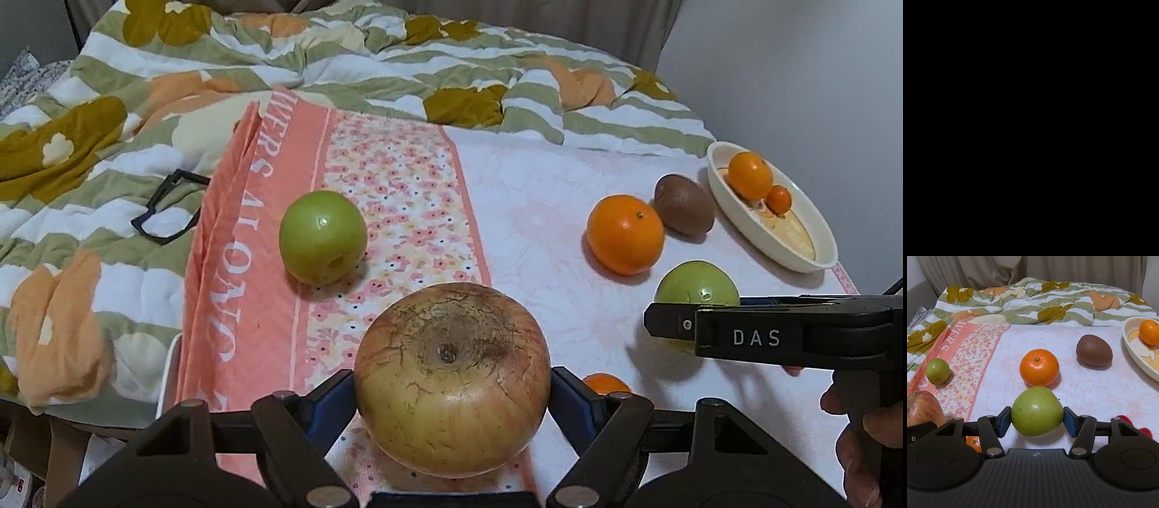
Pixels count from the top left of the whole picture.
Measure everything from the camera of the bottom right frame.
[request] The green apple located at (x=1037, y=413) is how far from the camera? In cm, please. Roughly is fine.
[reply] 12
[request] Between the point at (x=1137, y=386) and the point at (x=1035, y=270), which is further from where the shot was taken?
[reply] point at (x=1035, y=270)
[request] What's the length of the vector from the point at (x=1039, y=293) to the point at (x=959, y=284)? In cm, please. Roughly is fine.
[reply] 92
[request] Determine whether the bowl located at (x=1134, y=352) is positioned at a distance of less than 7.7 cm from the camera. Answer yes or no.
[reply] No
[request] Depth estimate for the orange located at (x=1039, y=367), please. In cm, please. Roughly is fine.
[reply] 20
